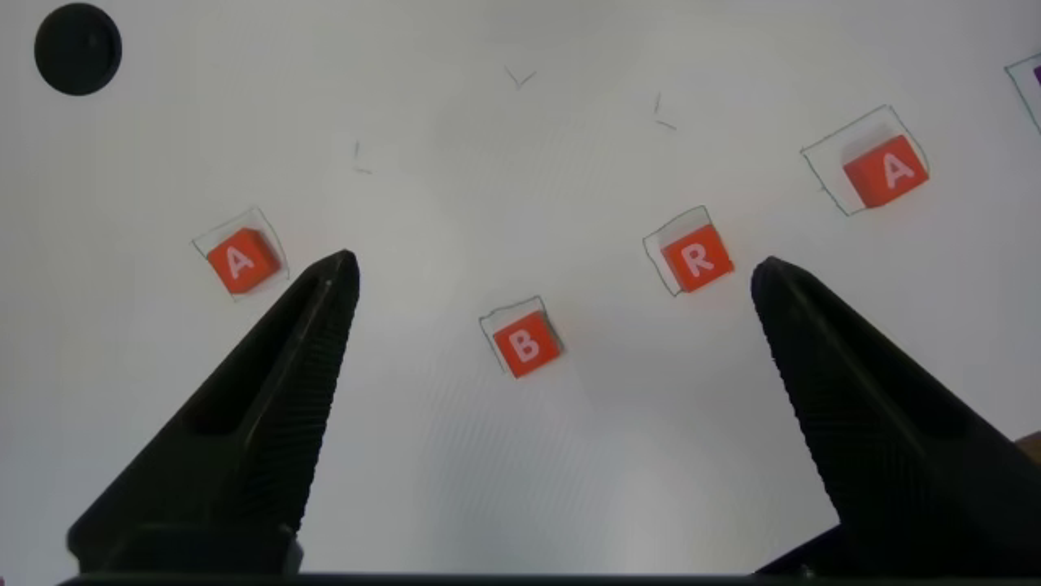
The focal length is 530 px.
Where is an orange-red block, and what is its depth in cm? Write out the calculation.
Location: (526, 341)
Endpoints: (502, 357), (551, 331)
Size in pixels = √((551 - 502)² + (357 - 331)²) = 55 px
True size ≈ 3.2 cm
Distance = focal length · true size / size in pixels = 530 · 3.2 / 55 = 30.8 cm
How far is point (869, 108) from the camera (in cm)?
30.4
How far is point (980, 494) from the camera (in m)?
0.07
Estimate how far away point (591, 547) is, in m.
0.32
